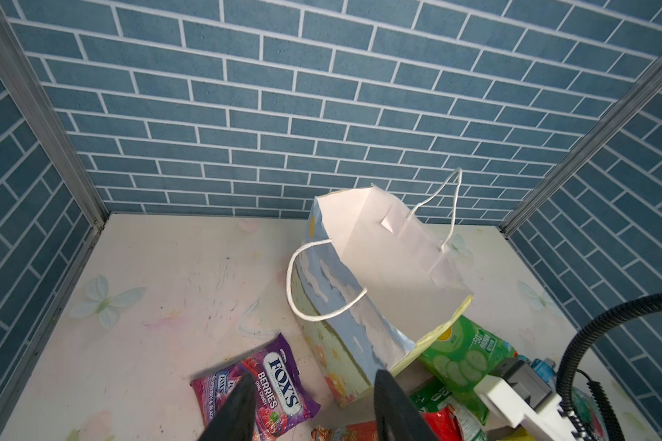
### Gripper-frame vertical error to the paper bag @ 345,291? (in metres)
In the gripper's own frame, the vertical correction needed to align with the paper bag @ 345,291 is 0.114 m down.

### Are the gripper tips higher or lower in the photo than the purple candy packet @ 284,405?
In the photo, the gripper tips appear higher than the purple candy packet @ 284,405.

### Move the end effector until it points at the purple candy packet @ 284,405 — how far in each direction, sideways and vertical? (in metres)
I'd say 0.047 m to the left and 0.313 m down.

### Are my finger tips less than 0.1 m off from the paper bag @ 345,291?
no

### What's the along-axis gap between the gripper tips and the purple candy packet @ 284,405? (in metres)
0.173 m along the approach axis.

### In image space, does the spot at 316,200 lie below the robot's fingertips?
No.

